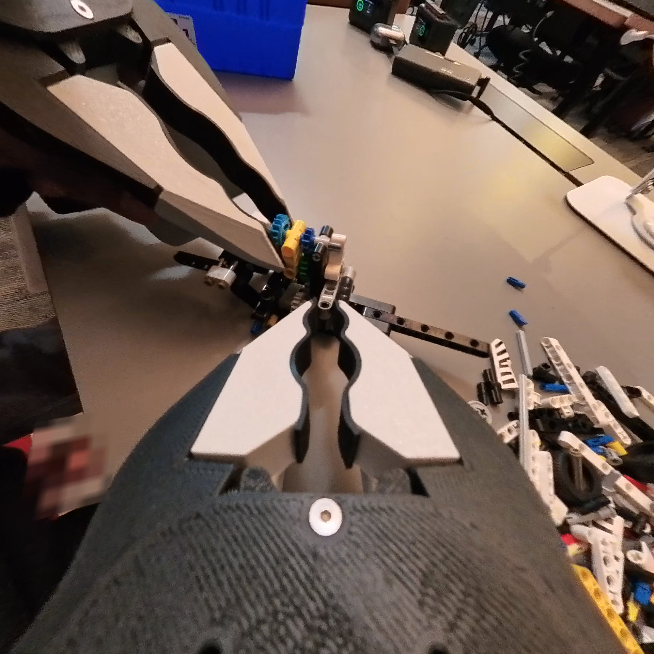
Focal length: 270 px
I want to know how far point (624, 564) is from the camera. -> 0.147 m
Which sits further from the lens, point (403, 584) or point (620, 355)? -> Point (620, 355)
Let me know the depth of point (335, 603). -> 0.040 m
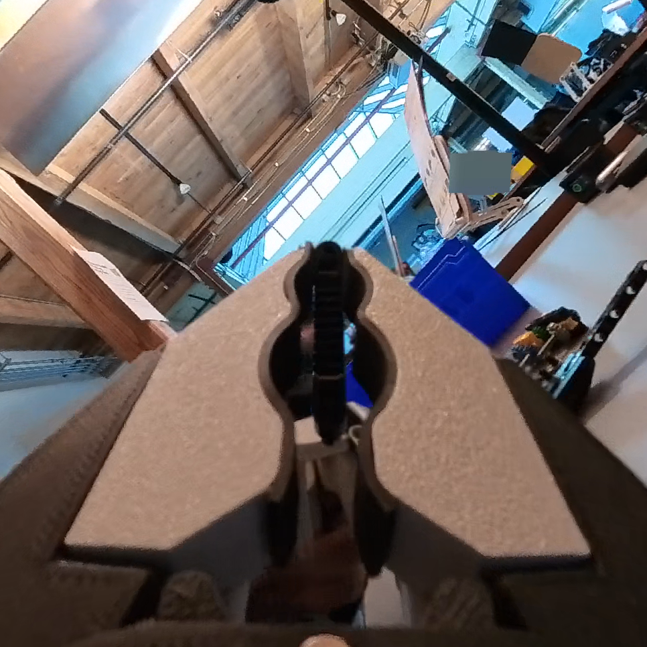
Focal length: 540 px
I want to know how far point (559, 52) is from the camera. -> 2.630 m
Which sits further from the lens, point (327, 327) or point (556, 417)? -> Point (327, 327)
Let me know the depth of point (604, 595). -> 0.061 m
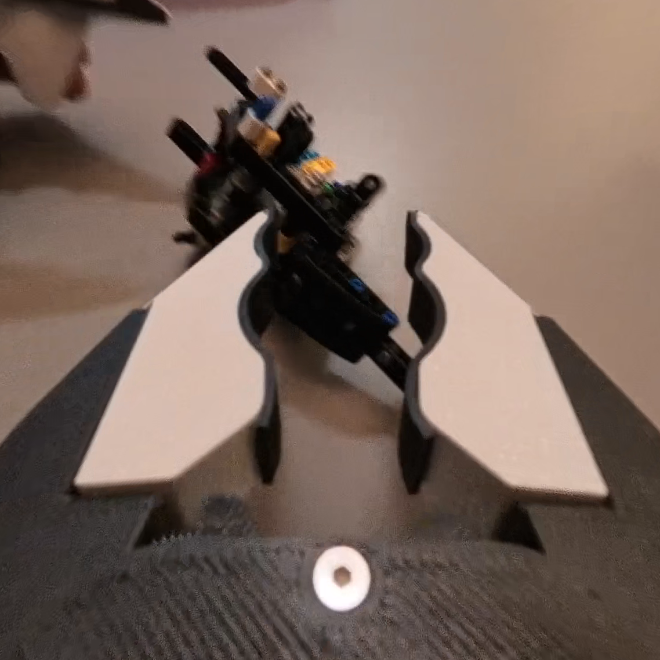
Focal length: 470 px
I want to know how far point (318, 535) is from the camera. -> 0.164 m
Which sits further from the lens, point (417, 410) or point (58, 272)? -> Point (58, 272)
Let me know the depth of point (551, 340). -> 0.086 m
